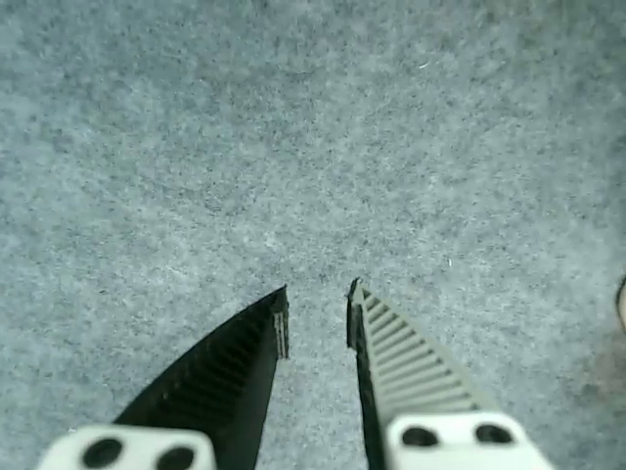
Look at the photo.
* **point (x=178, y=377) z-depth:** 9cm
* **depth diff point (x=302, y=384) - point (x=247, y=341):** 8cm
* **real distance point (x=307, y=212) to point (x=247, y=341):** 7cm
